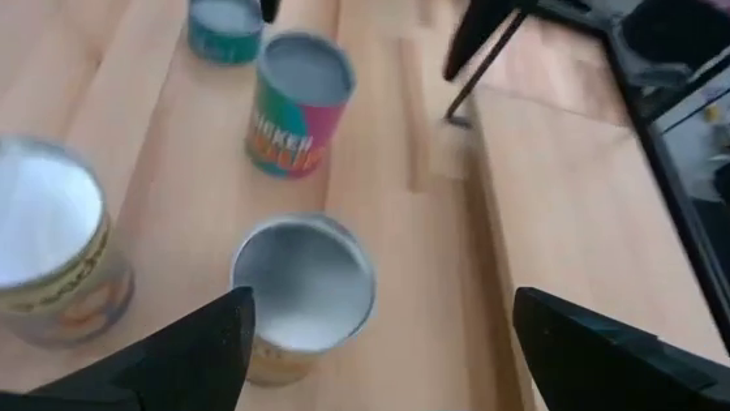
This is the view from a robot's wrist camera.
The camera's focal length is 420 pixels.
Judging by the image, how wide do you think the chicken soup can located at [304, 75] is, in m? My estimate is 0.057 metres.
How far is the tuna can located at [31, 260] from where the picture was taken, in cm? I'd estimate 15.7 centimetres.
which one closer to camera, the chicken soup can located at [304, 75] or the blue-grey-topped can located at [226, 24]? The chicken soup can is the nearer one.
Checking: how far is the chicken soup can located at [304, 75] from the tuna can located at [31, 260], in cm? Looks like 18.6 centimetres.
